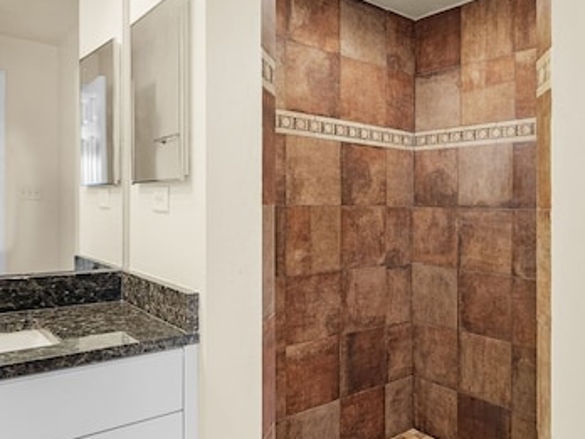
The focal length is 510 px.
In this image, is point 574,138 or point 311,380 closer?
point 574,138

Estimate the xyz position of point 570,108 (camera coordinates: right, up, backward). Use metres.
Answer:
(0.64, 0.25, -1.09)

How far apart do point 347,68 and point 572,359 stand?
1.92 metres

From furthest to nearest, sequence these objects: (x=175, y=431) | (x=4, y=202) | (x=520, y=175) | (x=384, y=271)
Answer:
1. (x=384, y=271)
2. (x=520, y=175)
3. (x=4, y=202)
4. (x=175, y=431)

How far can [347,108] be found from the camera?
2.62 m

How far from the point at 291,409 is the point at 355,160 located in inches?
49.7

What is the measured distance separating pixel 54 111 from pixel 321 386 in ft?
5.48

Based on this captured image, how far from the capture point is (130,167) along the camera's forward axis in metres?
1.88

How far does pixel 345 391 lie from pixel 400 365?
15.6 inches

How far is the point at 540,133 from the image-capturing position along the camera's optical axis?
132 centimetres

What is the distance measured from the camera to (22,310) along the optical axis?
180cm

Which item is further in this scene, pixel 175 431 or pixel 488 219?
pixel 488 219

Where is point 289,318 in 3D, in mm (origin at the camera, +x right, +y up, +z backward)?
(2, -469, -2472)

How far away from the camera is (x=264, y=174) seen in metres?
1.59

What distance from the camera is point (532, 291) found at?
2260 mm

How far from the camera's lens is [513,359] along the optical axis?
92.8 inches

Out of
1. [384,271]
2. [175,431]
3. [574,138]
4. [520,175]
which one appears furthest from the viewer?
[384,271]

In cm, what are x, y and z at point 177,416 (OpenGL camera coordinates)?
(-30, -53, -146)

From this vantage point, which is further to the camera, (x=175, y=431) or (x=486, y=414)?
(x=486, y=414)

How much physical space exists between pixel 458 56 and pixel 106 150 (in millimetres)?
1802

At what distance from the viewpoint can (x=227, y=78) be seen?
1468mm

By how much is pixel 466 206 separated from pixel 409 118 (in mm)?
624

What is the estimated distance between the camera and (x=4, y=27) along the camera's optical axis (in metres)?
1.79
